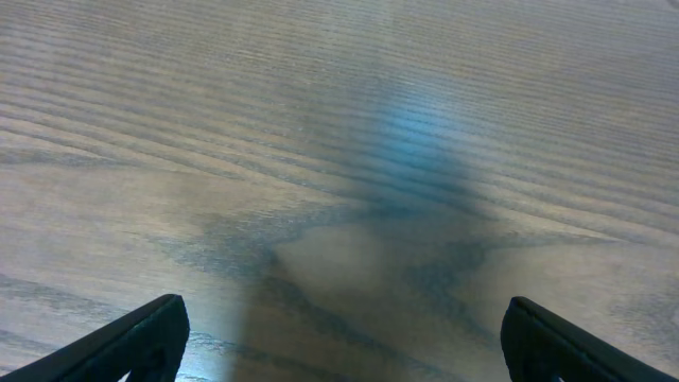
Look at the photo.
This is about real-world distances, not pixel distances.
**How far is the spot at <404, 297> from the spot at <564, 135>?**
135 mm

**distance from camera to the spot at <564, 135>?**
198 mm

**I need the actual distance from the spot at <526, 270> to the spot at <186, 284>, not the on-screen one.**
161 mm

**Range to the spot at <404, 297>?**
158 mm

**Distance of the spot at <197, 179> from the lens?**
170 mm

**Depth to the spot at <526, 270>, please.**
168 mm

